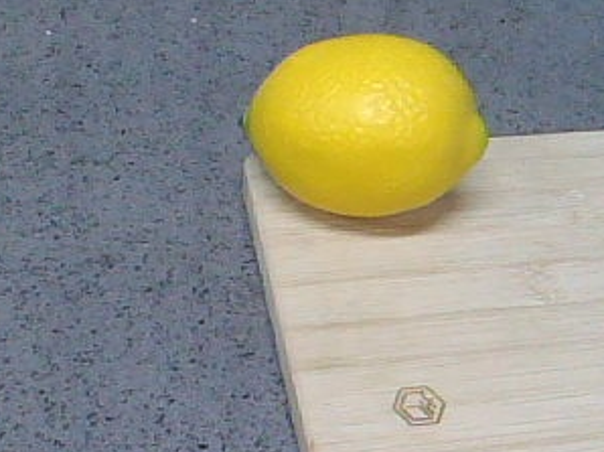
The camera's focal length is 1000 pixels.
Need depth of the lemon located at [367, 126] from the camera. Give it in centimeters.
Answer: 34.6
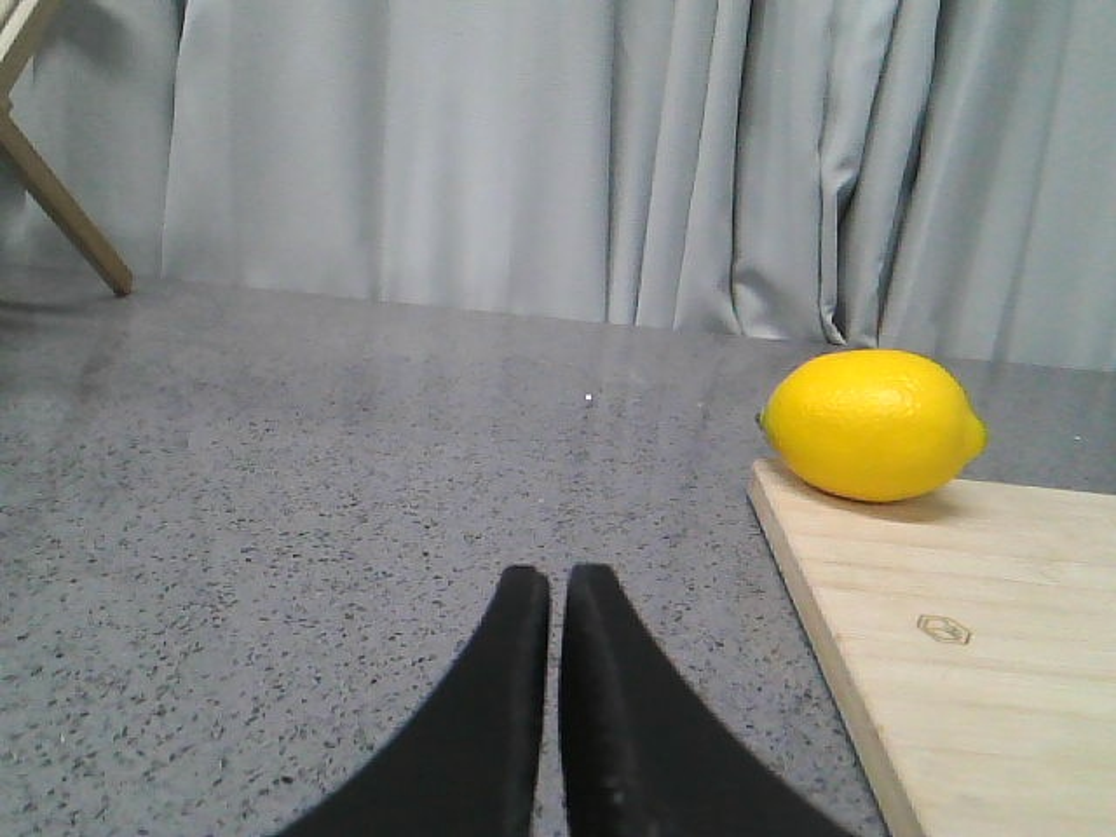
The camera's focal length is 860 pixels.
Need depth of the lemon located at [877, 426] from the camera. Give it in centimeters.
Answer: 35.4
